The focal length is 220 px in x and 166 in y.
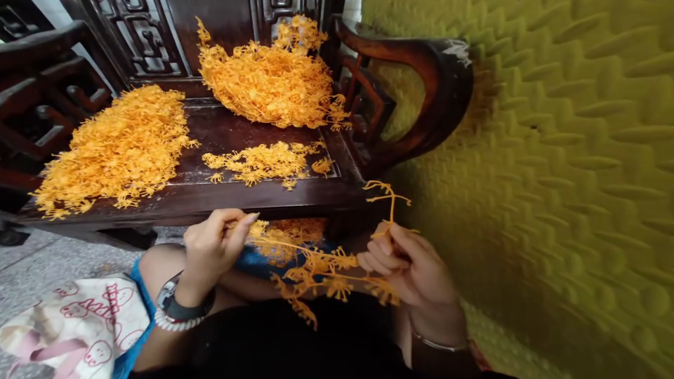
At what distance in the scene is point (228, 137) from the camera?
0.46 m

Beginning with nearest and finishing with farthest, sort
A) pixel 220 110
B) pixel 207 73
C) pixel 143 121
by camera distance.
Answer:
pixel 143 121, pixel 207 73, pixel 220 110

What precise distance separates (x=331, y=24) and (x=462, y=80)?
1.536 feet

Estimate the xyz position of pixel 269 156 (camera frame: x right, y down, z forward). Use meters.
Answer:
(-0.128, -0.083, 0.400)

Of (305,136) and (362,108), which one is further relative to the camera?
(305,136)

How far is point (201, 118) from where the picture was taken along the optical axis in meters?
0.50

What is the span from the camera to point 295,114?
18.39 inches

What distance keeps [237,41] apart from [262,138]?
0.31 m

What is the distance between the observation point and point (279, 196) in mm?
384

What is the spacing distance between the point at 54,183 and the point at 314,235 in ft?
1.77

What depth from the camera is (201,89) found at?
1.766 feet

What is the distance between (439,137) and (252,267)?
1.836 ft

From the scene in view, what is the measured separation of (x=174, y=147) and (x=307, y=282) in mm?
410

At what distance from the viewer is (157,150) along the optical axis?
34.7cm

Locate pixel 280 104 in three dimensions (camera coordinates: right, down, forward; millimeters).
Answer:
(-116, -235, 436)

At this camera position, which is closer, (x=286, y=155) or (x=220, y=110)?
(x=286, y=155)

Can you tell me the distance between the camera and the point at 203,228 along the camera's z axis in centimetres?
19.0

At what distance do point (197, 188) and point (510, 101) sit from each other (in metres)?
0.43

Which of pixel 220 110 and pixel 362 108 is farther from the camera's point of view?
pixel 220 110

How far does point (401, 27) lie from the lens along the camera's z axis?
0.37 meters

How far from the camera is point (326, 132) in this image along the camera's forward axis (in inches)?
20.35

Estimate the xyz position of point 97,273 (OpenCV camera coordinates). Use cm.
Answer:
(-64.2, 30.8, 49.1)

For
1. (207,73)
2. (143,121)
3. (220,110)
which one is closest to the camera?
(143,121)
